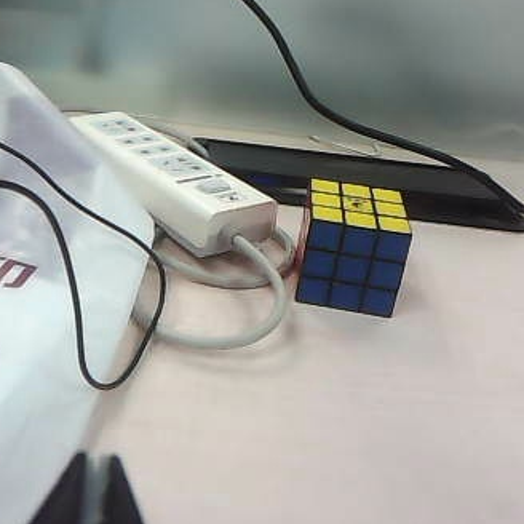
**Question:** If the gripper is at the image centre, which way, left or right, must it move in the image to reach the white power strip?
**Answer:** left

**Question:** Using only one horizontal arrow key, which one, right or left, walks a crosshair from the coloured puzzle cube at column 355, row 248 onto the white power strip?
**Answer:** left

